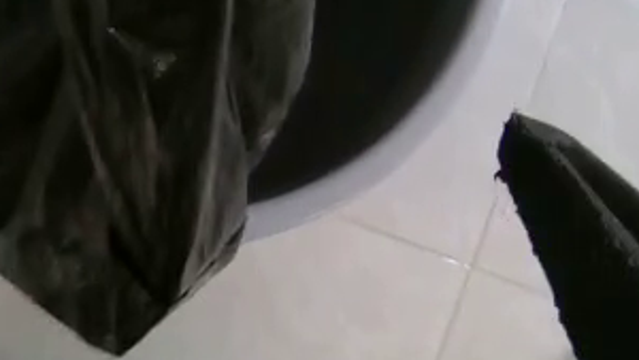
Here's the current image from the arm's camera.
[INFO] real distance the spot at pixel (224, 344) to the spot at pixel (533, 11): 32 cm.
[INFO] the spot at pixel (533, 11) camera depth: 53 cm.
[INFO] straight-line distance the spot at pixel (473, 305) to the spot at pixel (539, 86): 16 cm.
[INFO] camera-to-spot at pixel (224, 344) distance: 48 cm.
